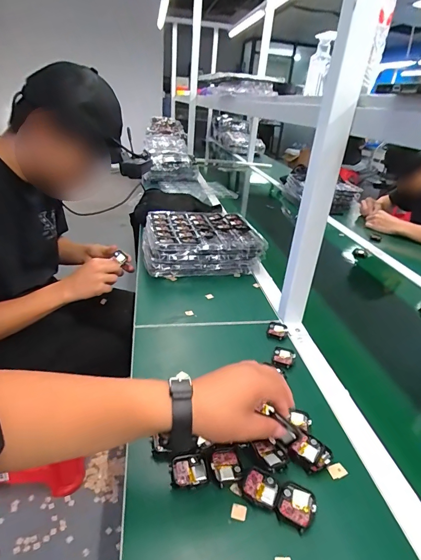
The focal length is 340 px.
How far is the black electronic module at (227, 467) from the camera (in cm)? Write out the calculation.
Edges: (224, 446), (224, 487)
True span ≈ 4.9 cm
Span in the image = 487 - 446 = 41 px
Distance = focal length · true span / span in the image = 340 · 4.9 / 41 = 40.6 cm
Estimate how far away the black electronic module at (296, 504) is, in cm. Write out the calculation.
Edges: (278, 496), (315, 516)
True span ≈ 4.7 cm
Span in the image = √((315 - 278)² + (516 - 496)²) = 42 px
Distance = focal length · true span / span in the image = 340 · 4.7 / 42 = 38.0 cm
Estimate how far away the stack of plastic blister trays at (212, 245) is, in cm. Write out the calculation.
Edges: (141, 245), (267, 245)
True span ≈ 34.9 cm
Span in the image = 267 - 141 = 126 px
Distance = focal length · true span / span in the image = 340 · 34.9 / 126 = 94.2 cm
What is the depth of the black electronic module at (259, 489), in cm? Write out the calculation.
Edges: (241, 480), (277, 494)
True span ≈ 4.5 cm
Span in the image = √((277 - 241)² + (494 - 480)²) = 39 px
Distance = focal length · true span / span in the image = 340 · 4.5 / 39 = 39.2 cm
